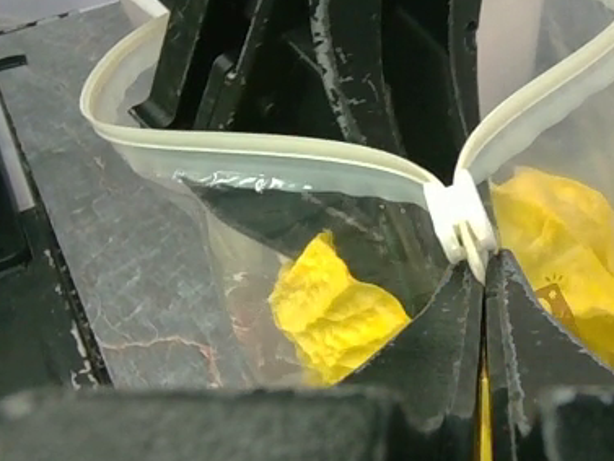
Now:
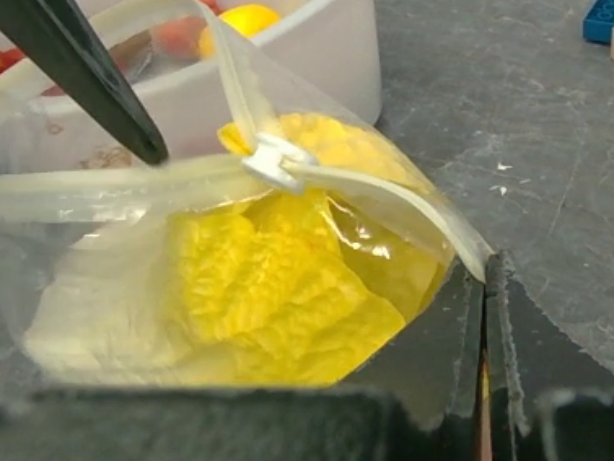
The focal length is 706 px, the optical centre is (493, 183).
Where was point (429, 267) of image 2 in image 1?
moved
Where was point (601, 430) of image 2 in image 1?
on the gripper
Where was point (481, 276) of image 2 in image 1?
on the gripper
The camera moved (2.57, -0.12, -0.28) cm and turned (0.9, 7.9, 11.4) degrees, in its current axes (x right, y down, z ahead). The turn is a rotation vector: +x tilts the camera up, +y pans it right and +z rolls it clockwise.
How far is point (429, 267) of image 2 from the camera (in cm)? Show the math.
Match in image 1: it moved, so can't triangulate
Depth by eye ~ 14.9 cm
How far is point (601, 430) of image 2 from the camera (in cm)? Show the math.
Match in image 1: it moves with the camera, so can't triangulate
Depth by eye ~ 3.2 cm
